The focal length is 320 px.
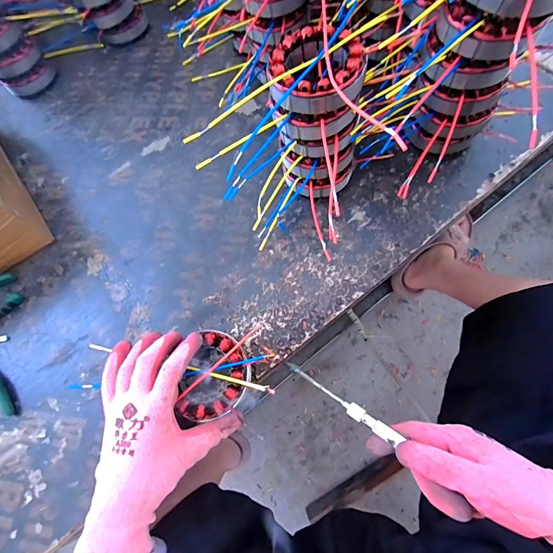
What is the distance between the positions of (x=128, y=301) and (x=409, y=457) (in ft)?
1.104

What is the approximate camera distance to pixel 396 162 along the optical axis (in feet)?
1.373

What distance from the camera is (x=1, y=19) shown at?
46.9 centimetres

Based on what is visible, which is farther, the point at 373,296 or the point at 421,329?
the point at 421,329

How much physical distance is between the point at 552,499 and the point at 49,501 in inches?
17.24

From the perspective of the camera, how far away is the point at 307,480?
79.0 cm

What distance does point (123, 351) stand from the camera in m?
0.325

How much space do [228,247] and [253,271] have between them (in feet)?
0.153

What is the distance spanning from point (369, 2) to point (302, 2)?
0.090m

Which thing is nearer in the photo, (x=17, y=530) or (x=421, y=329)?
(x=17, y=530)

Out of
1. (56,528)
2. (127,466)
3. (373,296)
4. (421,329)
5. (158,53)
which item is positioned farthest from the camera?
(421,329)

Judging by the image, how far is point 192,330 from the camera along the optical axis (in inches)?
14.48

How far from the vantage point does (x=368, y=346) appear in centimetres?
87.3

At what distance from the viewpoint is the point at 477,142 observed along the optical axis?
0.415 meters

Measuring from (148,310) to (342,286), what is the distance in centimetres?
23.1

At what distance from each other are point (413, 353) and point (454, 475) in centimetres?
67.1

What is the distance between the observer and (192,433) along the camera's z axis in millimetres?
290

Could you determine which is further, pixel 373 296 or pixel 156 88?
pixel 373 296

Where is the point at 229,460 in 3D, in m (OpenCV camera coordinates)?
(-0.097, 0.378, 0.657)

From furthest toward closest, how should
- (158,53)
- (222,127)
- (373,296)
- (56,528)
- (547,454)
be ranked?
(373,296) → (158,53) → (222,127) → (547,454) → (56,528)

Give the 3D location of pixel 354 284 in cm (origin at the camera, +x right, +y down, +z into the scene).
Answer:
(8.9, 0.9, 36.7)

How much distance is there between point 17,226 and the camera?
38.5cm

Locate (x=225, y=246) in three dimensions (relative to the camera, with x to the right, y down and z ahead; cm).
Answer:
(-6.5, -3.8, 40.3)
